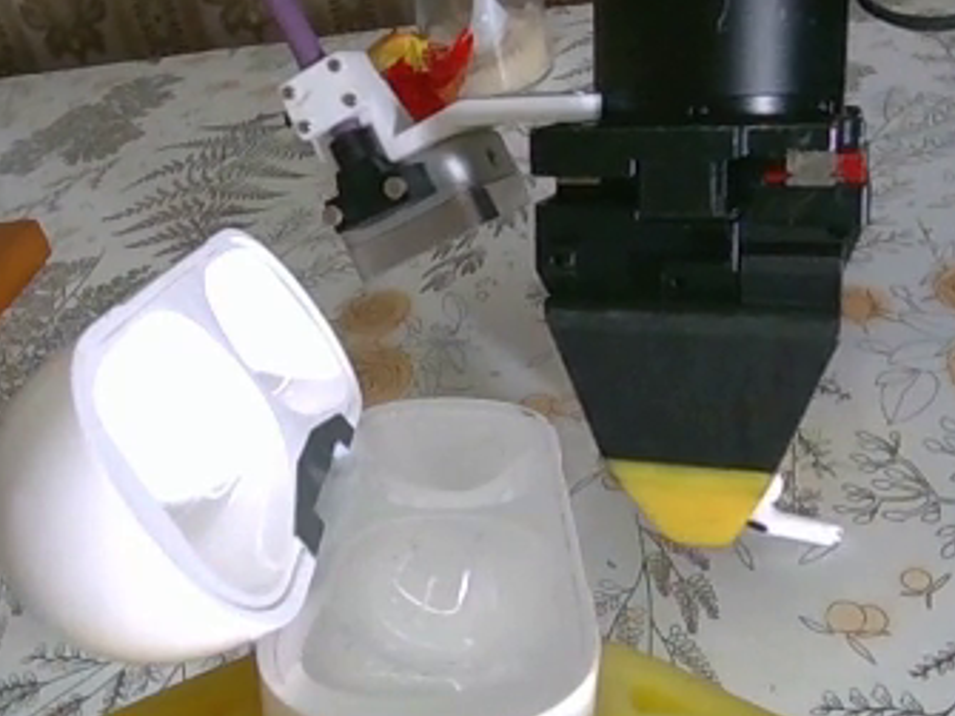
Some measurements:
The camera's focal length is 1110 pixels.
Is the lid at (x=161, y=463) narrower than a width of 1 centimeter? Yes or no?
no
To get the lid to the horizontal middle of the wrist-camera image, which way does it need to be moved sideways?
right
